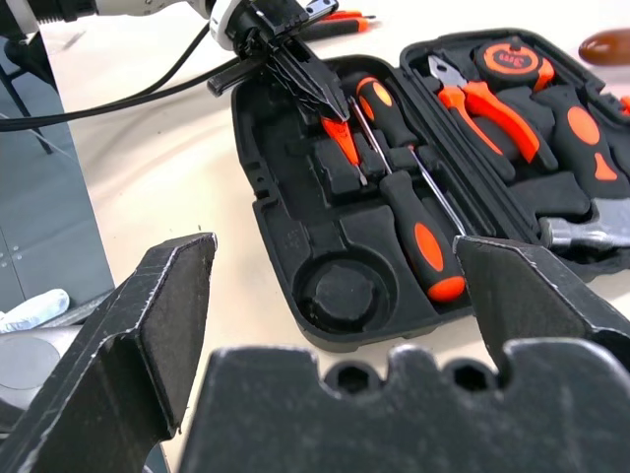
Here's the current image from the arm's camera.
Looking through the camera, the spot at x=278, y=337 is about 22.7 centimeters away.
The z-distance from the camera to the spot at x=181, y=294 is 7.4 centimeters.
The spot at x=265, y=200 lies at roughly 24.8 centimeters from the camera.
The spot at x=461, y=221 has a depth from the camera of 25.4 centimeters.
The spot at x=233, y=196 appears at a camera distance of 28.9 centimeters.
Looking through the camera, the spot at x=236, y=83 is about 28.6 centimeters away.
